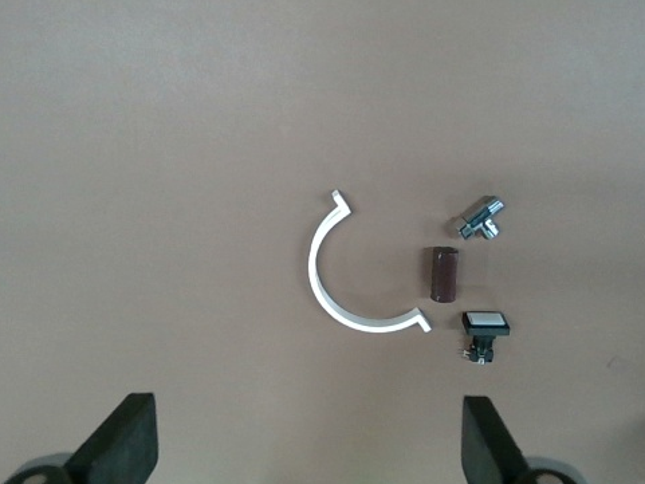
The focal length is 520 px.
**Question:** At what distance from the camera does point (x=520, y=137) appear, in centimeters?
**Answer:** 57.9 centimeters

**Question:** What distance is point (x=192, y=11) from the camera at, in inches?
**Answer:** 21.9 inches

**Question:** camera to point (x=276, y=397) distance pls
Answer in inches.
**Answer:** 26.6 inches

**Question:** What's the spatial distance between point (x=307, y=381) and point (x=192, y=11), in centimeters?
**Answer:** 45.7 centimeters

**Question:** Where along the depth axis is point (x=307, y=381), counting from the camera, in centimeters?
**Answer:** 66.9 centimeters

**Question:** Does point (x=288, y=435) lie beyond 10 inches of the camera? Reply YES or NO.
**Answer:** YES

